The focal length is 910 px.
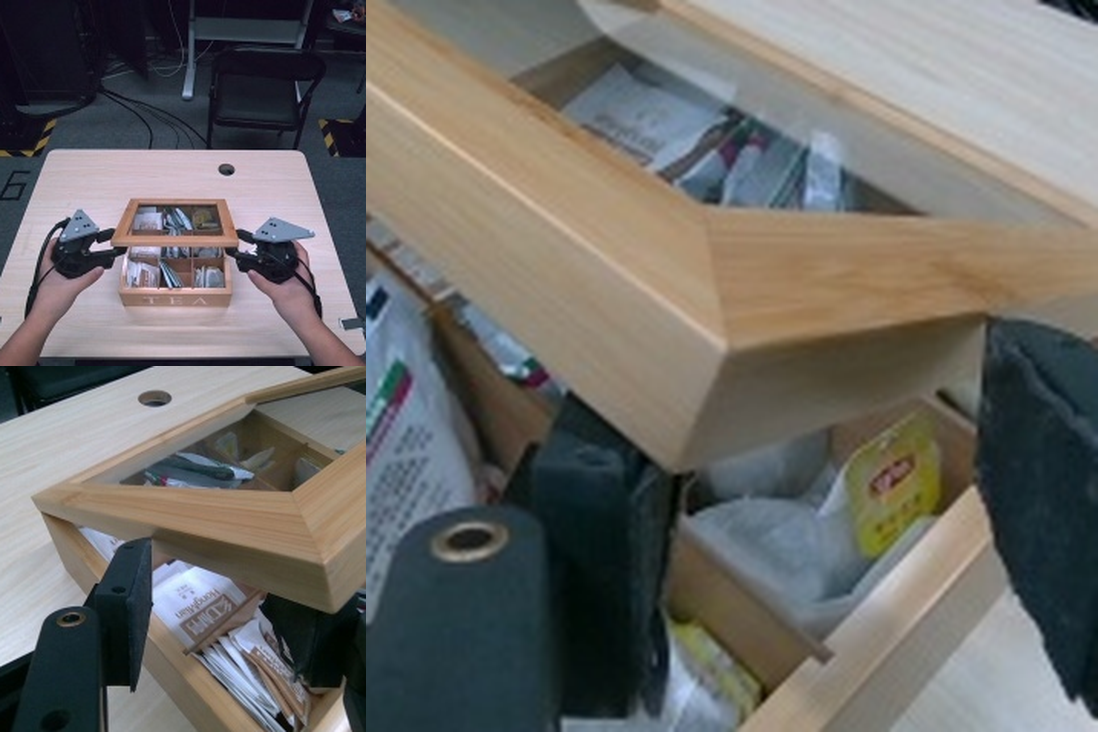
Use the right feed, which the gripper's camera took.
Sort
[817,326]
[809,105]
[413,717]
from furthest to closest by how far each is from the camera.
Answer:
[809,105] → [817,326] → [413,717]

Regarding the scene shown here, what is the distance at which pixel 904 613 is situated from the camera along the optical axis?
0.189 meters

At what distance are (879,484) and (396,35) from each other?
0.145 m

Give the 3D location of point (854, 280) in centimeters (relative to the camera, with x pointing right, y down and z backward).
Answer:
(1.3, -0.9, -9.4)

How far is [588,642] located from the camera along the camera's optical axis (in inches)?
2.93

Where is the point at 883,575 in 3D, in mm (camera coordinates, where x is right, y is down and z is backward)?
(36, 49, -213)

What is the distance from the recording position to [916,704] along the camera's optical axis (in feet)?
0.829

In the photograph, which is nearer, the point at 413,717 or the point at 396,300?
the point at 413,717

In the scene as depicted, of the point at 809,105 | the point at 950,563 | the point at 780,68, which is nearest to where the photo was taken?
the point at 950,563

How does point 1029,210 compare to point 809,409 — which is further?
point 1029,210

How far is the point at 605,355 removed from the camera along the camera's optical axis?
8.0 centimetres

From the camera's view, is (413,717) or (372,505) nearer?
(413,717)

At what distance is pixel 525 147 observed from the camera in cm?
9.3

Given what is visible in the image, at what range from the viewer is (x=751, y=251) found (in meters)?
0.088

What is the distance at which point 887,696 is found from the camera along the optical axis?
21.0cm

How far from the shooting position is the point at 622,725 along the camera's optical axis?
19.8 cm

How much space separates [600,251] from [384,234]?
0.795 ft

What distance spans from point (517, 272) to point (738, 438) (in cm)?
2.6

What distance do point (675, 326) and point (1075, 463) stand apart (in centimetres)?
3.5

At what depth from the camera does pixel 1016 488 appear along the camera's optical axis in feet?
0.286

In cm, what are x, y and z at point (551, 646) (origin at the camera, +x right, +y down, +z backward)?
(-1.2, 1.8, -6.0)

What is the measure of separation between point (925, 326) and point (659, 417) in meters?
0.034
